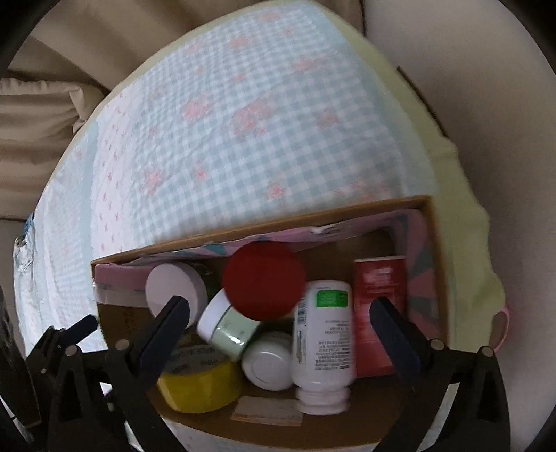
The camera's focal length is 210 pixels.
The camera sees the red-and-silver jar at column 264, row 281 at a depth of 13.8 centimetres.
Looking through the camera, the spot at column 229, row 353 is about 16.5 centimetres away.
Depth comparison of the spot at column 187, row 377 and the spot at column 205, row 353: the farther is the spot at column 205, row 353.
